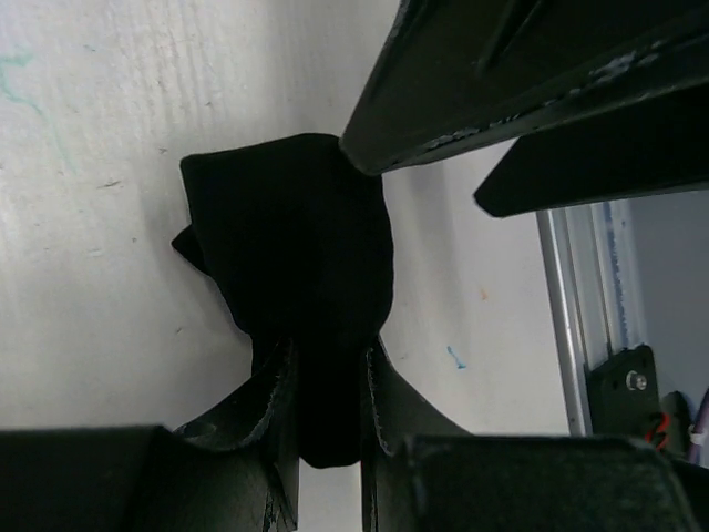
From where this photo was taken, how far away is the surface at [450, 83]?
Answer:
I'd say 7.8cm.
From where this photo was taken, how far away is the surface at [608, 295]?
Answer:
I'd say 28.3cm.
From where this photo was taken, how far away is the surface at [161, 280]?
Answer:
I'd say 13.8cm.
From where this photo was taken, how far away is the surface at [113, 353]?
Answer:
I'd say 13.0cm.
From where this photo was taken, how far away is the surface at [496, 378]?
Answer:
I'd say 22.7cm.
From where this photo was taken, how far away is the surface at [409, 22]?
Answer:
I'd say 8.5cm.
